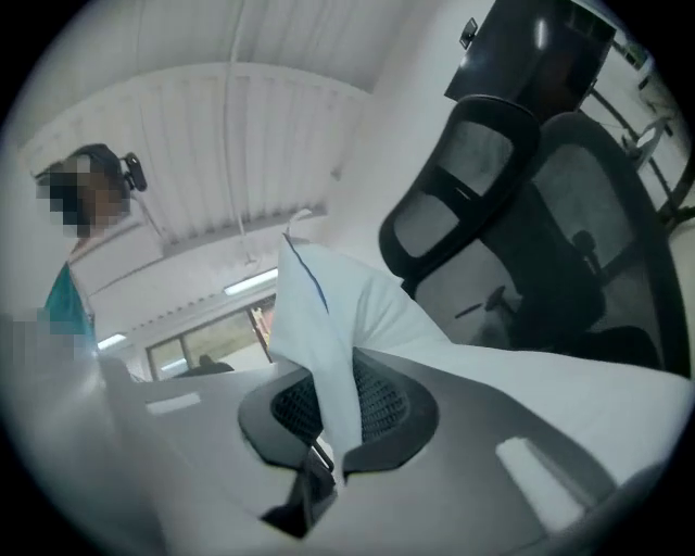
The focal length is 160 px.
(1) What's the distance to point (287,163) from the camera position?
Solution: From the lens, point (287,163) is about 168.1 cm away.
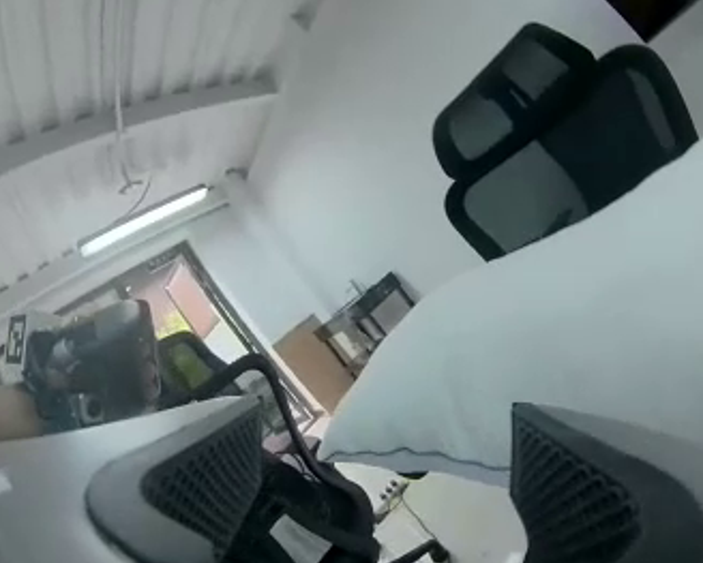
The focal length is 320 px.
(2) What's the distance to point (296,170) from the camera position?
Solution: From the lens, point (296,170) is about 293.6 cm away.
